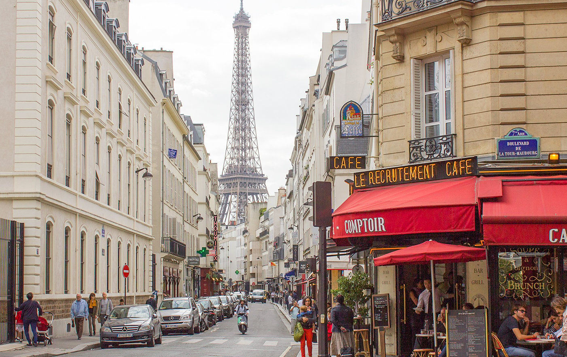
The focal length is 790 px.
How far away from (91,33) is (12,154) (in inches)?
397

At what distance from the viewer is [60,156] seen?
95.6 ft

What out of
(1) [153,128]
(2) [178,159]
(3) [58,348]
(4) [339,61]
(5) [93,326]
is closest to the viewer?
(3) [58,348]

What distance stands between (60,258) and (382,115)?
1629 cm

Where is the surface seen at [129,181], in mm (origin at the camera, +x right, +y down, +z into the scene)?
(-8277, 176, 42803)

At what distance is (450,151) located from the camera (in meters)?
15.3

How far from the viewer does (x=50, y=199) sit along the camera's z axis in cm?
2713

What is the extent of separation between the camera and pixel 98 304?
33.9 metres

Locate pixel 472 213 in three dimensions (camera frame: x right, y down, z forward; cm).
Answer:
(322, 60, 1348)

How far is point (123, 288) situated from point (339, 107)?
1436 centimetres

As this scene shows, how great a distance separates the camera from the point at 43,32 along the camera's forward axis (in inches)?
1056

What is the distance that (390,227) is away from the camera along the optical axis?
14.3 metres

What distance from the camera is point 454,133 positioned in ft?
50.2

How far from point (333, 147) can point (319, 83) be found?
1688 cm

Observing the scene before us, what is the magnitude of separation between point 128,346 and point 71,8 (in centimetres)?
1357

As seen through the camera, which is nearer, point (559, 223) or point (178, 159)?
point (559, 223)

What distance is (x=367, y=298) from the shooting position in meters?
18.4

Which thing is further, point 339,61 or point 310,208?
point 310,208

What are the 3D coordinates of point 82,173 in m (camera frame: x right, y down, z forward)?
(-8.27, -0.22, 32.74)

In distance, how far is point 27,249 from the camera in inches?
1009

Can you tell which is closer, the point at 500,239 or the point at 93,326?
the point at 500,239

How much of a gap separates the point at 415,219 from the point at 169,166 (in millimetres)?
45309

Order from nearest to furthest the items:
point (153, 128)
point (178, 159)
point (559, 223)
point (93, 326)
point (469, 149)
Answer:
point (559, 223) → point (469, 149) → point (93, 326) → point (153, 128) → point (178, 159)
